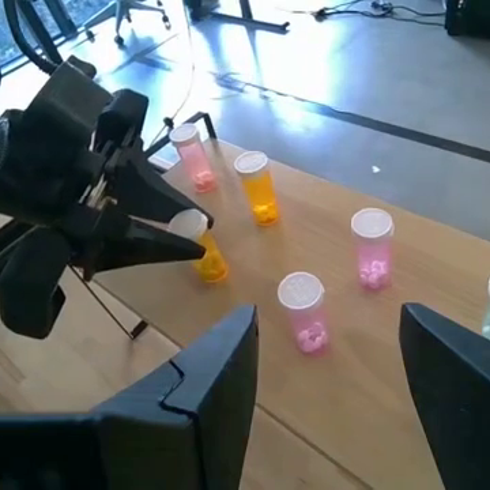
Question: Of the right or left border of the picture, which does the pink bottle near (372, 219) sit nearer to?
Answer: right

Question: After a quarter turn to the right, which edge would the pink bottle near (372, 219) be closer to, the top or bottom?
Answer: bottom

